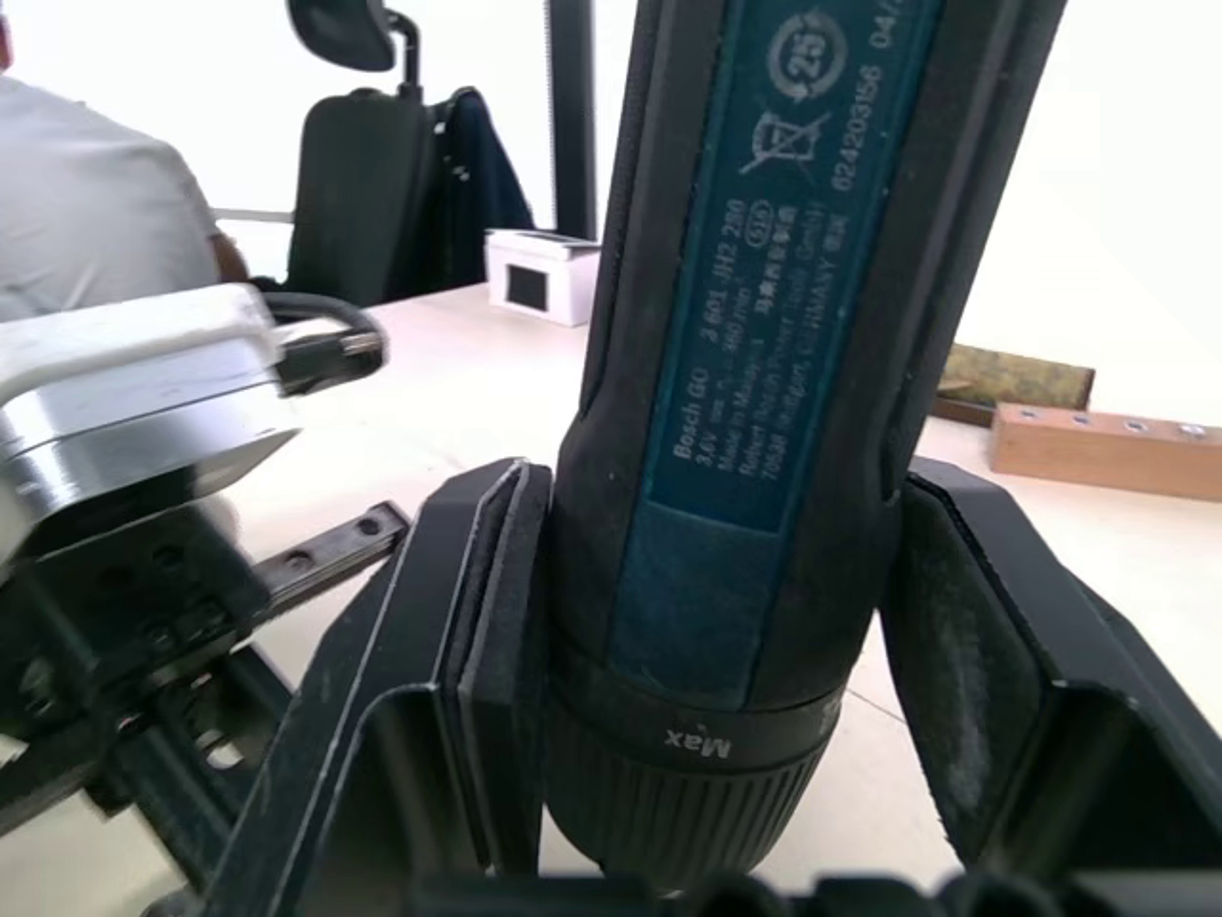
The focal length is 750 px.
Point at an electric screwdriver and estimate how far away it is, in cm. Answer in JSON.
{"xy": [816, 153], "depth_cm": 5.9}
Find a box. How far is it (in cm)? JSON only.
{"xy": [541, 272], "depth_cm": 70.7}
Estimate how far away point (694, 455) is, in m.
0.067
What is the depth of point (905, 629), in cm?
7.9
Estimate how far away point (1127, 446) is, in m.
0.411
